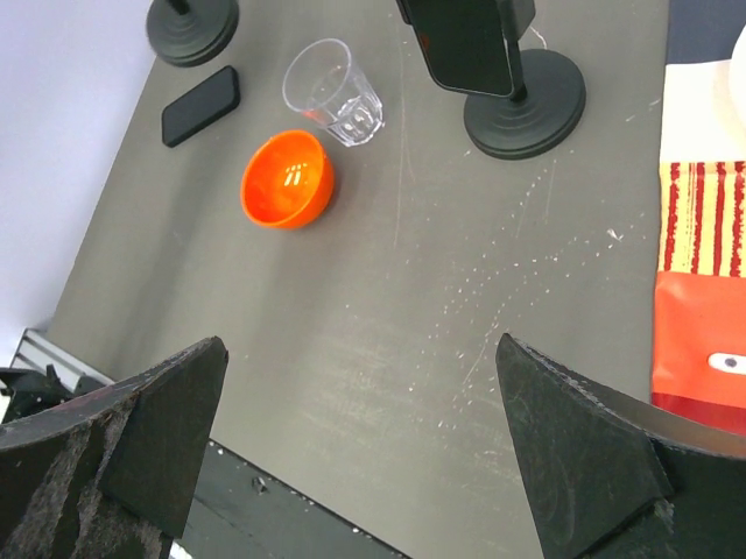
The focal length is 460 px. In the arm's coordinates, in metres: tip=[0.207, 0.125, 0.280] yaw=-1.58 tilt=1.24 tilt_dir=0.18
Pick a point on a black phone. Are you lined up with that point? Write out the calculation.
Black phone: pixel (462, 40)
Going straight down, the gripper lands at: (518, 399)
Offset right in the picture ≈ 0.014 m, ignoring height (the point only appears left of the landing spot because of the viewpoint)
Offset up in the picture ≈ 0.223 m
Picture right, in the arm's axes = (cos(yaw), sin(yaw)) = (cos(-1.58), sin(-1.58)) = (-0.009, -1.000)
Picture up, in the arm's axes = (-sin(yaw), cos(yaw)) = (1.000, -0.009)
Move = offset right × picture right + offset up × picture up = 0.014 × (-0.009, -1.000) + 0.223 × (1.000, -0.009) = (0.223, -0.016) m
Goal = tip + move = (0.207, 0.125) + (0.223, -0.016) = (0.430, 0.109) m
Length of the move = √(0.223² + (-0.016)²) = 0.224 m
Lined up (within 0.02 m)? 0.224 ≥ 0.02, so no
